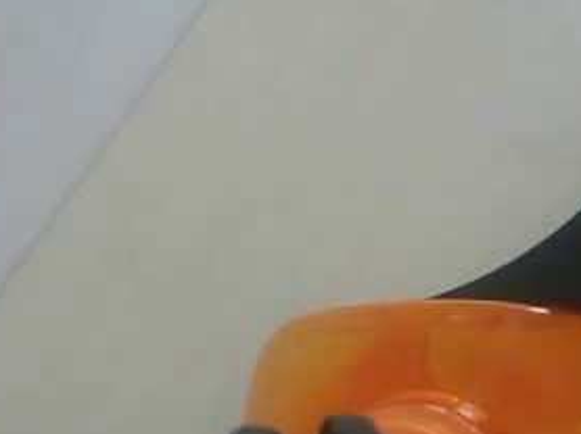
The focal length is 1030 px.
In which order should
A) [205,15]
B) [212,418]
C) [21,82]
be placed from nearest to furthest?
1. [212,418]
2. [21,82]
3. [205,15]

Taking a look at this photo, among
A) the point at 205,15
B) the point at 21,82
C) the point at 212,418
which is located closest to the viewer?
the point at 212,418

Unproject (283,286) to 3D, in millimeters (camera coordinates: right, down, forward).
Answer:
(-3, 31, 454)

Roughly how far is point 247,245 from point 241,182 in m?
0.04

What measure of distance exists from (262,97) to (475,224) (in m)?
0.13

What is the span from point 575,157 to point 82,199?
234mm

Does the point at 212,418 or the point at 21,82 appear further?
the point at 21,82

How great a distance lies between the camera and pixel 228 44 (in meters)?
0.55

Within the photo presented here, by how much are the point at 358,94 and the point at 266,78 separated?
50mm

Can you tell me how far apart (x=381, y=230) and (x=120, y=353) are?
0.13m

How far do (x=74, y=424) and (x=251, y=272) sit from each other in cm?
10.1

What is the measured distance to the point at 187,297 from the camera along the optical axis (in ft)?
1.50

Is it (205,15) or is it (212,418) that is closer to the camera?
(212,418)

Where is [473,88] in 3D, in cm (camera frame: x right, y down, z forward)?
(8.9, -6.2, 50.5)

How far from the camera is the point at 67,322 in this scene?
46.2cm

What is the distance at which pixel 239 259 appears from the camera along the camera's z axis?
0.47m

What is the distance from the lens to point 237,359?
435 mm

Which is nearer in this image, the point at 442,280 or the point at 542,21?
the point at 442,280

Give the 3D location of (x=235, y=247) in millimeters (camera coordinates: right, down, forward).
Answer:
(-25, 14, 471)

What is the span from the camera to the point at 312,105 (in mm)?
516

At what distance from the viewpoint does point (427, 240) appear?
456 millimetres

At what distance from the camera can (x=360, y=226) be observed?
0.47 meters

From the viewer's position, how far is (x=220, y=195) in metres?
0.49
